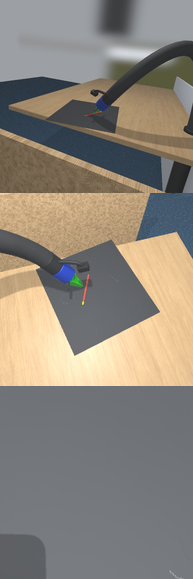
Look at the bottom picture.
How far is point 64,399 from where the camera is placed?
0.491 feet

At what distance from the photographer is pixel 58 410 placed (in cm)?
14.8

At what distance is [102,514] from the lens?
138 mm

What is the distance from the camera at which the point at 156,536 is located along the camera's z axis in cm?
13.8

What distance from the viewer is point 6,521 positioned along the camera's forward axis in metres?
0.13
